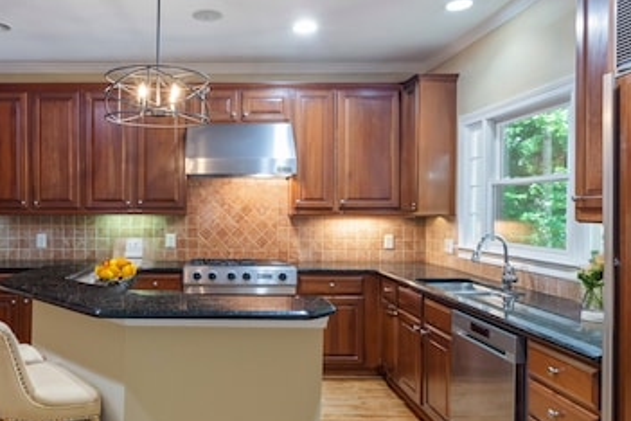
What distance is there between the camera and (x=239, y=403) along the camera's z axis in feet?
6.21

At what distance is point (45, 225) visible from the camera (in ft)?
14.6

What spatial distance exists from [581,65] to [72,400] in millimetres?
2483

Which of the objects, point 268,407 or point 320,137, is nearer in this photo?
point 268,407

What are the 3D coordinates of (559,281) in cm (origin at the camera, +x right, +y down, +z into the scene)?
(132, 40, 326)

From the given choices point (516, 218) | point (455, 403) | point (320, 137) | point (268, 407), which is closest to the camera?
point (268, 407)

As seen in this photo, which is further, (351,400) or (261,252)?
(261,252)

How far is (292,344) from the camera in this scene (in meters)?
1.91

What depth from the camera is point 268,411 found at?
1910mm

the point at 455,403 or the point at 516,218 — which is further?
the point at 516,218

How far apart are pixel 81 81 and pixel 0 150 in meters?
0.93

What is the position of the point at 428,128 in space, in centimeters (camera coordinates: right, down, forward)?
(86, -65, 448)

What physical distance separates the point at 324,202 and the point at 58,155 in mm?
2327

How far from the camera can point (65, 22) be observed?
3.47 metres

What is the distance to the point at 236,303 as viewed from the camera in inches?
75.9

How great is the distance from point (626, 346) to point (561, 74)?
6.06 feet

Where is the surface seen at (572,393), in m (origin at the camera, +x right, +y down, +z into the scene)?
(0.92, 0.68, 2.18)

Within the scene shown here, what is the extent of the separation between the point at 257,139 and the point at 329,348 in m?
1.80

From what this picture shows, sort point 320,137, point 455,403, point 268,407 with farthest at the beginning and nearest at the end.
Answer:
point 320,137, point 455,403, point 268,407

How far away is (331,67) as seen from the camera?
193 inches

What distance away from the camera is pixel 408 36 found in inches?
168

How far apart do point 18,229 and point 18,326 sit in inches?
37.5

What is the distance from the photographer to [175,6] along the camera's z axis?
3311 millimetres
